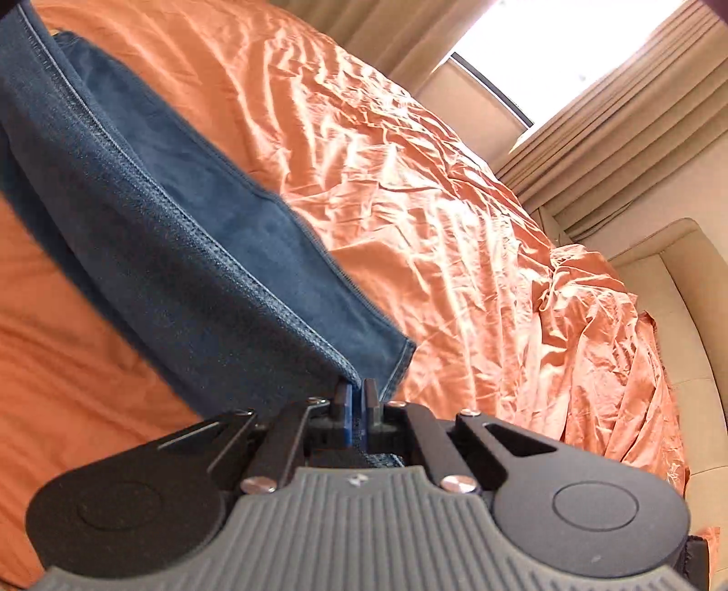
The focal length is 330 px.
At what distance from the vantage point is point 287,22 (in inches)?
34.41

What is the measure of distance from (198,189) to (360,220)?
0.831ft

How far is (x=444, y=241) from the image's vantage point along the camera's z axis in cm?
65.0

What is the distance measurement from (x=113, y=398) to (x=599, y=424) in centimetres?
78.2

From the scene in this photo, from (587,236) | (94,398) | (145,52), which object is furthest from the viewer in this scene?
(587,236)

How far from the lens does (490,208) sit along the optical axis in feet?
2.820

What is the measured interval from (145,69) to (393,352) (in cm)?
65.7

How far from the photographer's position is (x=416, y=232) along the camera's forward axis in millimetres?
606

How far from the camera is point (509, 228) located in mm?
859

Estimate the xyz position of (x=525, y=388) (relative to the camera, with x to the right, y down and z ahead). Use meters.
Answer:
(0.309, 0.155, 0.562)

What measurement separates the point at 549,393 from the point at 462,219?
42.6 centimetres

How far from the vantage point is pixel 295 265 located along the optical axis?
41.8 cm

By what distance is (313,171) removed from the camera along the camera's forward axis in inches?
20.59

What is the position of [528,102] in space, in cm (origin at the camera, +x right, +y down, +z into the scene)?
(99.4, -116.6, 154.6)

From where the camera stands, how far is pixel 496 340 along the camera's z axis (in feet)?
1.852

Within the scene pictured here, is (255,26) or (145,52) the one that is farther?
(255,26)

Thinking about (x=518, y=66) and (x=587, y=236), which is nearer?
(x=518, y=66)

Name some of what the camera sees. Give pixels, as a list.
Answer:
- jeans (150,237)
- window (559,49)
- beige sofa (673,296)
